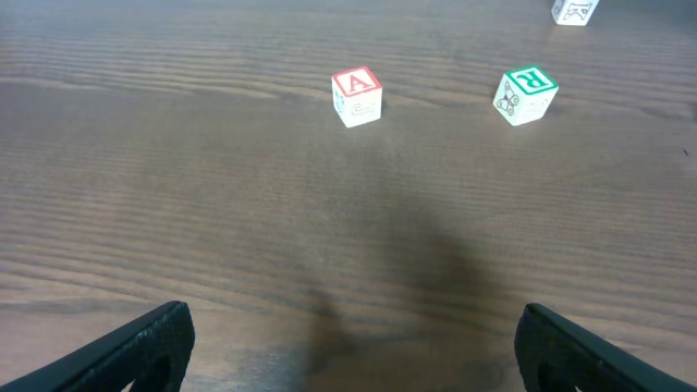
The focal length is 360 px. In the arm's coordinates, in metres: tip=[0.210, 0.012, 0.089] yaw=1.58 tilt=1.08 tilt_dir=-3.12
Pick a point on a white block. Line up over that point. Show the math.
White block: at (574, 15)
Spot straight below the gripper: (351, 380)
Error right in the image ≈ 0.220 m
Error up in the image ≈ 0.324 m
Image right, in the arm's axes = (cos(yaw), sin(yaw)) = (cos(1.58), sin(1.58)) = (-0.009, 1.000)
Image up, in the arm's axes = (-sin(yaw), cos(yaw)) = (-1.000, -0.009)
Move = error right × image right + error up × image up = 0.220 × (-0.009, 1.000) + 0.324 × (-1.000, -0.009) = (-0.326, 0.217) m
Goal = tip + move = (0.210, 0.012) + (-0.326, 0.217) = (-0.116, 0.229) m
Distance to move = √((-0.326)² + 0.217²) = 0.392 m
Already lined up (within 0.02 m)? 0.392 ≥ 0.02, so no
